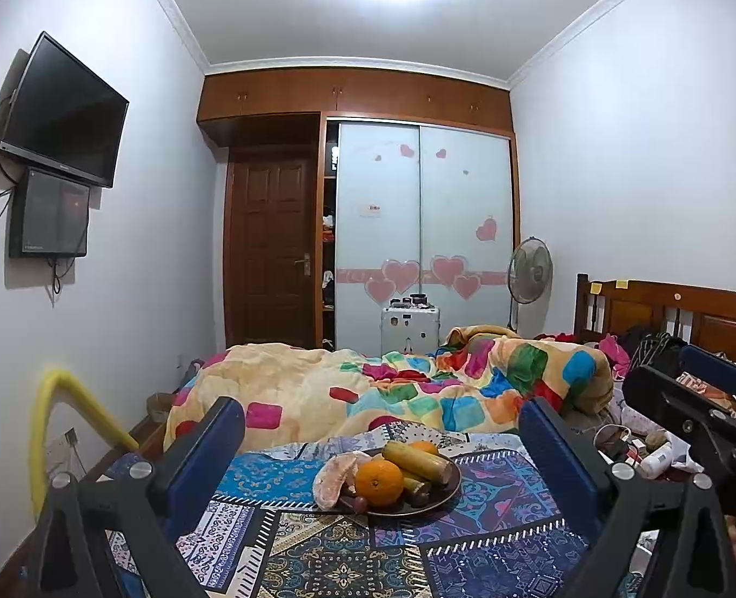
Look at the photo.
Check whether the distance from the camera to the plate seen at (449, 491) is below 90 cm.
Yes.
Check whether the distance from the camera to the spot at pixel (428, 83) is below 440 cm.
Yes.
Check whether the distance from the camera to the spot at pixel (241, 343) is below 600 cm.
Yes.
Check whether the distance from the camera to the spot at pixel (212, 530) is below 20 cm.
No.
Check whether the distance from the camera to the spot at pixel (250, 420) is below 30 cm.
No.
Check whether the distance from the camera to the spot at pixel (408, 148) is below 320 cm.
Yes.
